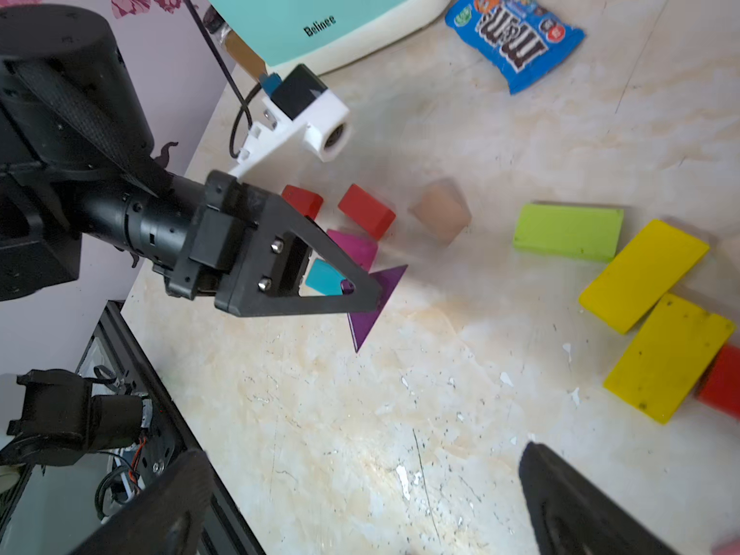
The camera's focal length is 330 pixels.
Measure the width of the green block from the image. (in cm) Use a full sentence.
From the image, the width of the green block is estimated at 3.3 cm.

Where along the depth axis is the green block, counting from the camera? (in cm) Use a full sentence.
The camera sees the green block at a depth of 21.8 cm.

